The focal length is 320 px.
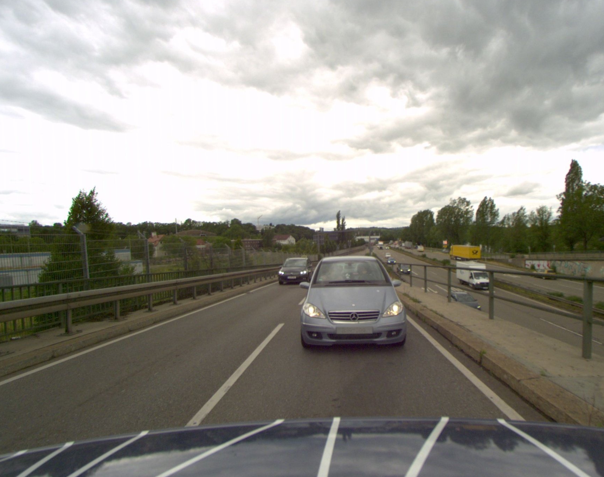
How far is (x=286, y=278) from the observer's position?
18865 mm

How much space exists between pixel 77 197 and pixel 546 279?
52.7 meters

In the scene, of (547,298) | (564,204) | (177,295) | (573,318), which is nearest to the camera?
(177,295)

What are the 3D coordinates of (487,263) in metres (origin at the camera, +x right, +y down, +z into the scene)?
(42.07, 5.62, 67.72)

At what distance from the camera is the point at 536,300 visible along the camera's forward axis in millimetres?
28822

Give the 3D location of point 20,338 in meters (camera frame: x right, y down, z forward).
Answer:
(-5.12, 1.86, 6.42)

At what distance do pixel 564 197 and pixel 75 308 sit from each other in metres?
72.1

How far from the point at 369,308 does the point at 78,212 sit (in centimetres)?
1104

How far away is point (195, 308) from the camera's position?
10546 mm

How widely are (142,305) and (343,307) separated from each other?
24.2 ft

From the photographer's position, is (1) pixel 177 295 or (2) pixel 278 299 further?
(2) pixel 278 299

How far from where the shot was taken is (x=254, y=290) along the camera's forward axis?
17.0 meters

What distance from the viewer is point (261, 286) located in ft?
60.7

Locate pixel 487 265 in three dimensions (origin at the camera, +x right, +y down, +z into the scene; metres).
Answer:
(39.20, 5.69, 63.07)

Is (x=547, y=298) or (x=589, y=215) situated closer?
(x=547, y=298)

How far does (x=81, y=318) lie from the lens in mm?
8067

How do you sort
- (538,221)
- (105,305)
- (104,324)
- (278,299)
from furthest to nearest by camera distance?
(538,221) > (278,299) > (104,324) > (105,305)

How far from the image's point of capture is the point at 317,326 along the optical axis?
5110mm

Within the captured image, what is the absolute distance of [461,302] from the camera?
85.9ft

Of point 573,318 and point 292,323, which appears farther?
point 573,318

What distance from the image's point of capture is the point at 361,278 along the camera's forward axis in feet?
21.6

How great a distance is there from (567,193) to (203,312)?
70.9m

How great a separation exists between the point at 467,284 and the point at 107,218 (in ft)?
130
